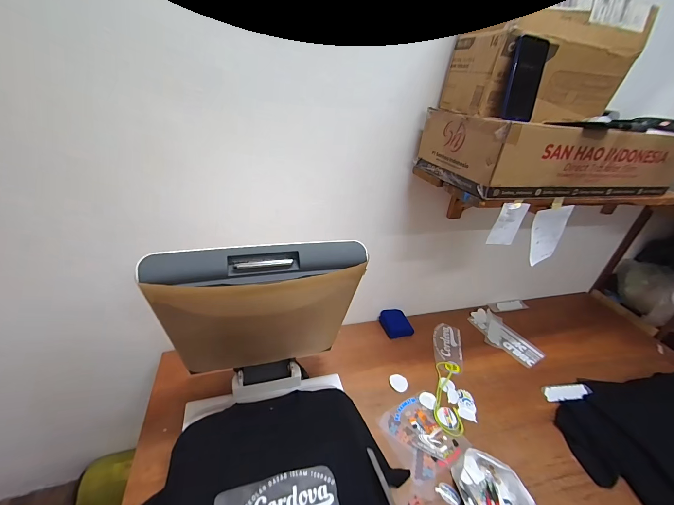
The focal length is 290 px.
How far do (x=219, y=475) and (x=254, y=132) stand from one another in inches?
39.10

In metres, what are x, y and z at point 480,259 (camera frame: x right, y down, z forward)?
(0.608, 0.028, 1.245)

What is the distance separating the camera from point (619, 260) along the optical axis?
137.8cm

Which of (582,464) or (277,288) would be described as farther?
(582,464)

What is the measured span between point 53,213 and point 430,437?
181.5 cm

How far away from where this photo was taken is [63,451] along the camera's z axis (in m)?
1.376

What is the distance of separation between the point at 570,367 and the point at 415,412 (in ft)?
2.145

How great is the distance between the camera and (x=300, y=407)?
750 millimetres

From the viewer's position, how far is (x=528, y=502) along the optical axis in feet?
2.297

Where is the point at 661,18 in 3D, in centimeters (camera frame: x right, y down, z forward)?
(123.9, -89.4, 111.9)

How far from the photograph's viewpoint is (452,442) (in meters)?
0.831

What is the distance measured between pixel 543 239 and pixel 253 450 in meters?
0.856

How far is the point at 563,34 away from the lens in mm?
599

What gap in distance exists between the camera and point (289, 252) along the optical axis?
0.567 meters

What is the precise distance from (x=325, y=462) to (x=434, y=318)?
76.4 centimetres

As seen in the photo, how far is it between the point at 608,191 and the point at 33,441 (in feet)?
7.798

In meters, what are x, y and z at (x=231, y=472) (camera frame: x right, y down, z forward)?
(-0.224, 0.468, 0.624)

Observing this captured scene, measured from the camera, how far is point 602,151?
649mm

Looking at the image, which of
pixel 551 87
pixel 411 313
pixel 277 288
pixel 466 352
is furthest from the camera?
pixel 411 313

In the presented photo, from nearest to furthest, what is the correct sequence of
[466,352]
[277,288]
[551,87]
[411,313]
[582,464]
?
1. [277,288]
2. [551,87]
3. [582,464]
4. [466,352]
5. [411,313]

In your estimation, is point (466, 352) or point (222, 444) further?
point (466, 352)

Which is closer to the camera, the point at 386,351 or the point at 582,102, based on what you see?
the point at 582,102

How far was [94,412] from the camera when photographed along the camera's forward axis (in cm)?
145.6
